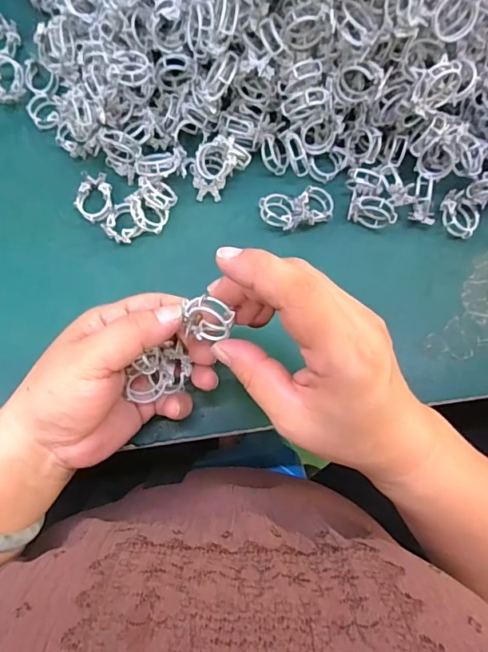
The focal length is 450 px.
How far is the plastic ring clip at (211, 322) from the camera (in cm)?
23.7
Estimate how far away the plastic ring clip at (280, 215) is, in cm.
32.5
